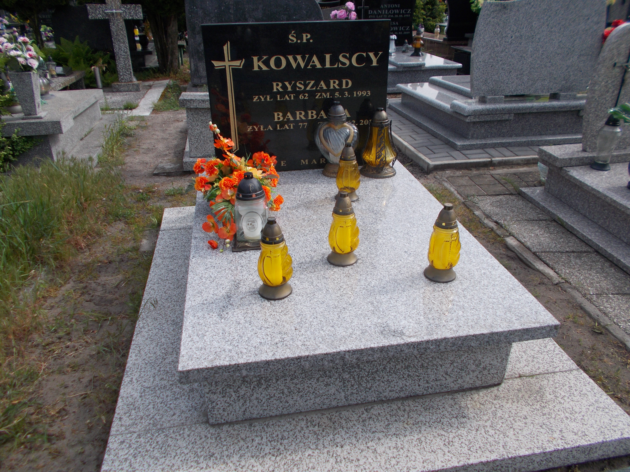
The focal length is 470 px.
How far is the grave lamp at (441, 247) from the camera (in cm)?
154.1
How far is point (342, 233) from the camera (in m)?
1.573
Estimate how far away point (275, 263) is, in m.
1.401
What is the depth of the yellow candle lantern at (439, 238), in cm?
154.1
